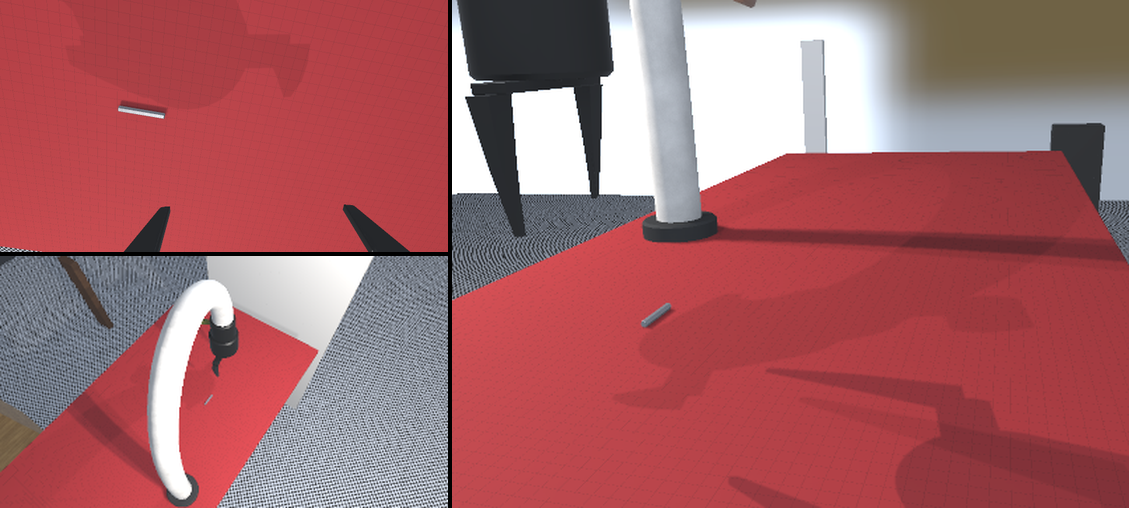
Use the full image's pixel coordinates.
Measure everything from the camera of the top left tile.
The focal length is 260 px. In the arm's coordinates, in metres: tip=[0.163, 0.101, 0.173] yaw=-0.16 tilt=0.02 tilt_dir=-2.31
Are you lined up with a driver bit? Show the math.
Driver bit: at (141, 112)
Going straight down, the gripper lands at: (244, 130)
Error right in the picture ≈ -0.095 m
Error up in the picture ≈ 0.022 m
Picture right, in the arm's axes = (cos(yaw), sin(yaw)) = (cos(-0.16), sin(-0.16)) = (0.987, -0.159)
Picture up, in the arm's axes = (-sin(yaw), cos(yaw)) = (0.159, 0.987)
Move = error right × picture right + error up × picture up = -0.095 × (0.987, -0.159) + 0.022 × (0.159, 0.987) = (-0.090, 0.037) m
Goal = tip + move = (0.163, 0.101) + (-0.090, 0.037) = (0.073, 0.138) m
Length of the move = √((-0.090)² + 0.037²) = 0.097 m
Lined up (within 0.02 m)? 0.097 ≥ 0.02, so no
